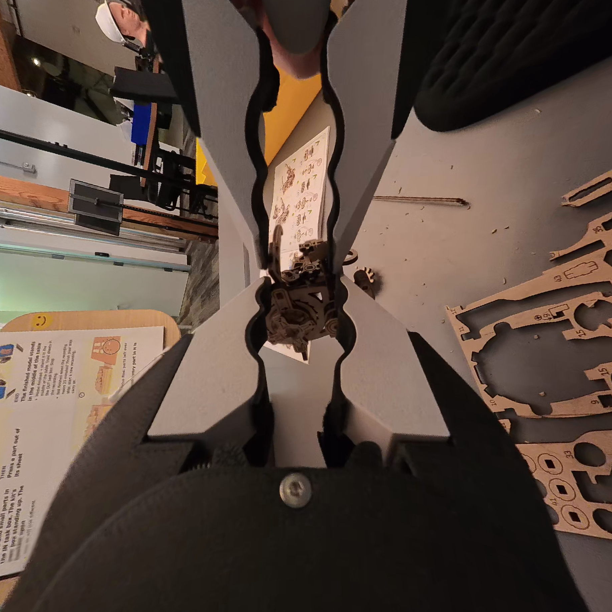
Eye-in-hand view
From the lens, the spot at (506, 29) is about 16.9 centimeters away.
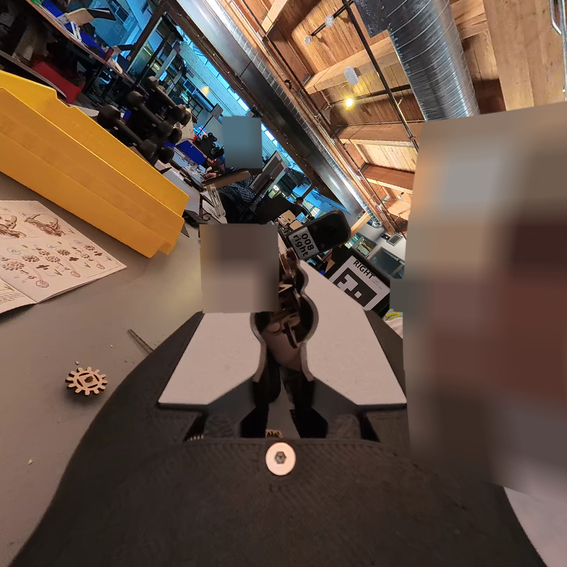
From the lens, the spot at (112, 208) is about 40.3 centimeters away.
